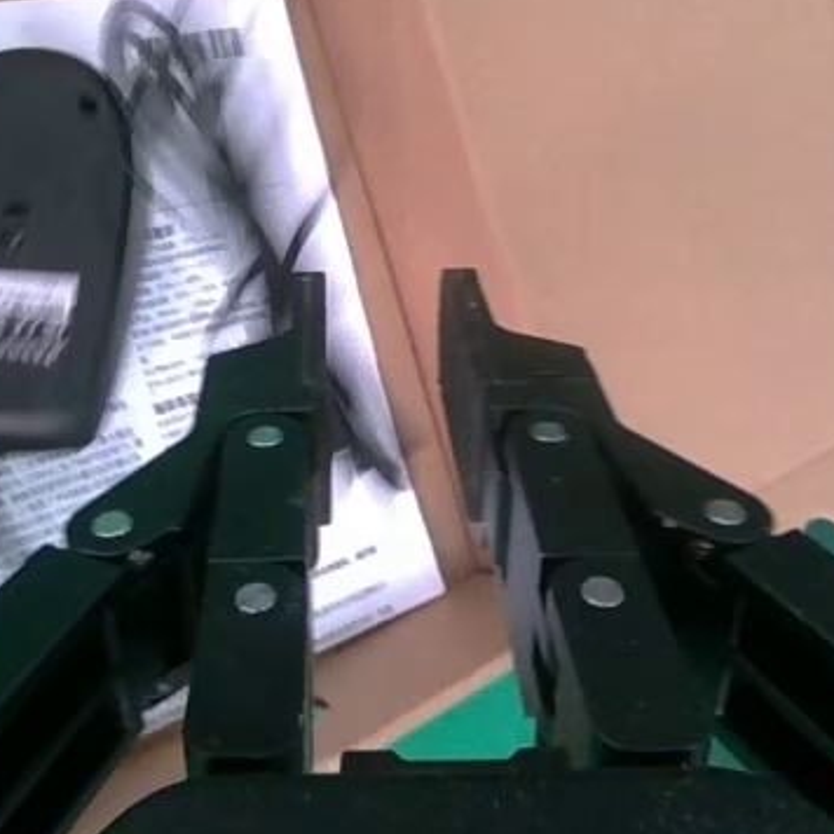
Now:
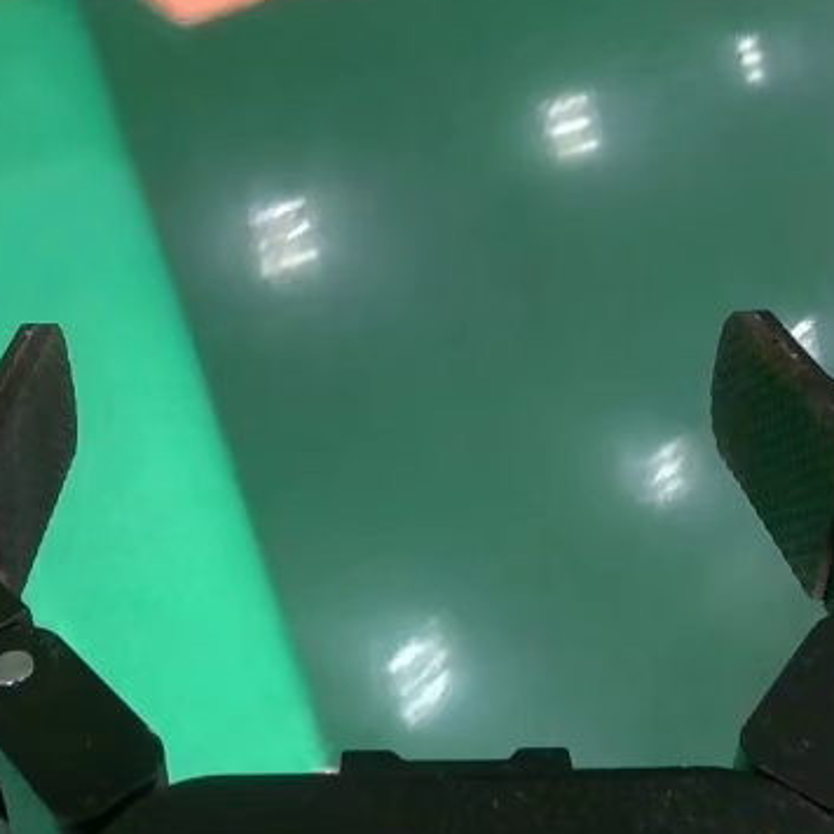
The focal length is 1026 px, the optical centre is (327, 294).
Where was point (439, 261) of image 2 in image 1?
out of view
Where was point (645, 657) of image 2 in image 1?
out of view
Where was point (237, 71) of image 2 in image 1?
hidden
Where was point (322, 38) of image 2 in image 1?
hidden
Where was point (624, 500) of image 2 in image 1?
out of view
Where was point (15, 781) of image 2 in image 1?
on the gripper
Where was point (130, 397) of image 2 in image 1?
out of view
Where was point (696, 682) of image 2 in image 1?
out of view
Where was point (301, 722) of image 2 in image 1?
out of view
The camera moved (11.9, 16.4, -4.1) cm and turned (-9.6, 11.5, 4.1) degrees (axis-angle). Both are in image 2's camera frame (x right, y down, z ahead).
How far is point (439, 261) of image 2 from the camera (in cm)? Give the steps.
Match in image 1: out of view, so can't triangulate
Estimated depth ≈ 55.4 cm
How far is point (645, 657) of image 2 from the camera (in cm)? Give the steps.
Match in image 1: out of view, so can't triangulate
Estimated depth ≈ 66.7 cm
